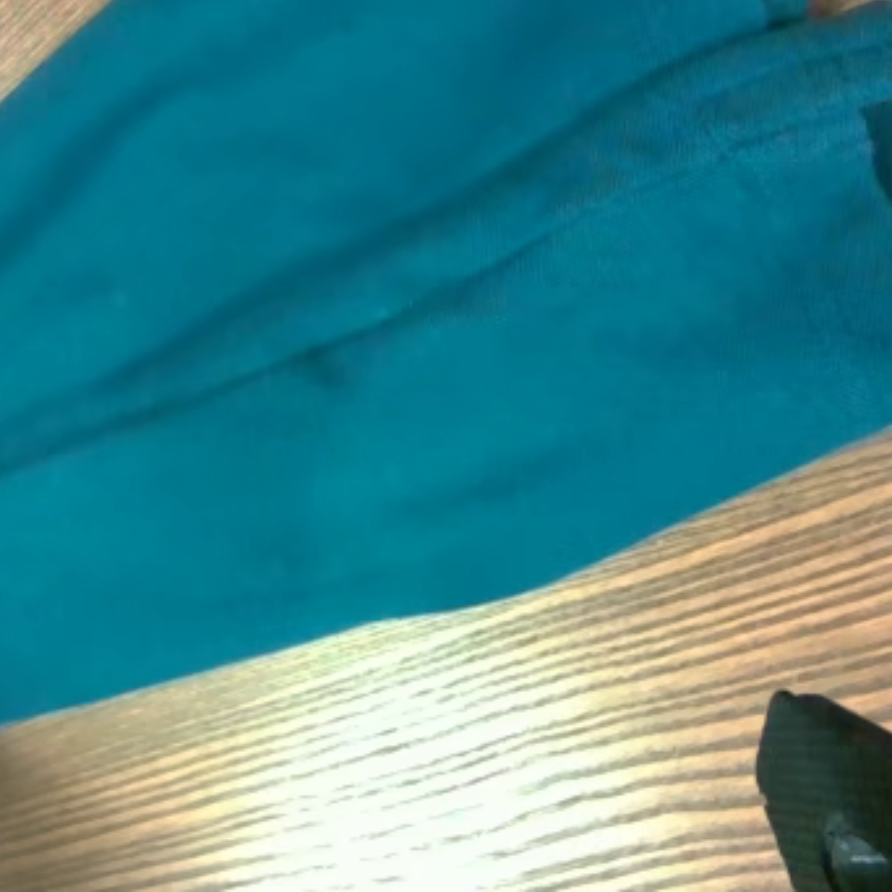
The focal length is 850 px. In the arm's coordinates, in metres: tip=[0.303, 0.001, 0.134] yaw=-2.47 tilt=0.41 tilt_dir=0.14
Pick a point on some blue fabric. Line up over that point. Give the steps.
Blue fabric: pixel (436, 251)
Where the gripper would land: (563, 443)
Gap right in the picture ~ -0.036 m
Gap up in the picture ~ 0.049 m
Picture right, in the arm's axes = (cos(yaw), sin(yaw)) = (cos(-2.47), sin(-2.47)) = (-0.783, -0.622)
Picture up, in the arm's axes = (-sin(yaw), cos(yaw)) = (0.622, -0.783)
Move = gap right * picture right + gap up * picture up = -0.036 * (-0.783, -0.622) + 0.049 * (0.622, -0.783) = (0.059, -0.016) m
New position = tip + move = (0.303, 0.001) + (0.059, -0.016) = (0.362, -0.015) m
Length of the move = sqrt(0.059**2 + (-0.016)**2) = 0.061 m
Lined up before moving (within 0.02 m)? 0.061 >= 0.02, so no
